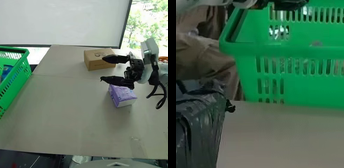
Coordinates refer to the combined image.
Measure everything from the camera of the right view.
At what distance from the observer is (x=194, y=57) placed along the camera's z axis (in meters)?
1.004

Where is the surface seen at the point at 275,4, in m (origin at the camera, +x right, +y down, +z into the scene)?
(0.029, -0.143, 0.611)

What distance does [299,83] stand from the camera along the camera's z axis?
0.580 m

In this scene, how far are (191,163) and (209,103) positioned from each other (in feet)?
0.060

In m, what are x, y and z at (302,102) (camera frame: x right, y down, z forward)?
(0.077, 0.032, 0.596)

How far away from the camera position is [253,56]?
55.1cm

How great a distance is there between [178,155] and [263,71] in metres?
0.509

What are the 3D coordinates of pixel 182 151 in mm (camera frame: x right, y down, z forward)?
(-15, 13, 71)

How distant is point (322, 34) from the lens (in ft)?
2.552

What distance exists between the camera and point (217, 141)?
0.317 ft

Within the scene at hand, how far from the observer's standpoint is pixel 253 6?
54.0cm

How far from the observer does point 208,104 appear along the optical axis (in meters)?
0.089

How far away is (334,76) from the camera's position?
1.851ft

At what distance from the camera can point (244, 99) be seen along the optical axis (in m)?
0.619
